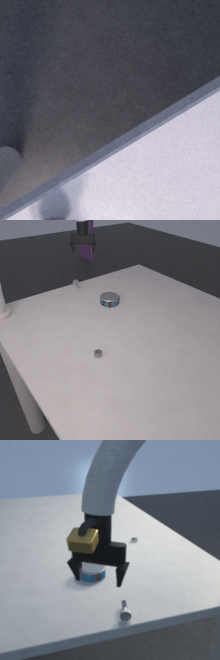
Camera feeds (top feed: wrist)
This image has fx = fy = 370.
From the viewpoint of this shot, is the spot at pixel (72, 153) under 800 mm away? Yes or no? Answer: No.
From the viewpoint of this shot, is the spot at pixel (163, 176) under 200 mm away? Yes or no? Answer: No.
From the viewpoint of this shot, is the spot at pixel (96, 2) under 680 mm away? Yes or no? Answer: No.
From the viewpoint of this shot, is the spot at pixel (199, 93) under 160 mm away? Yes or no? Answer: No.
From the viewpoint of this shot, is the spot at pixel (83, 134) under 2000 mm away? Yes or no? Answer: Yes.
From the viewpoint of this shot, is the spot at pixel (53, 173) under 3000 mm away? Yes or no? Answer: Yes.
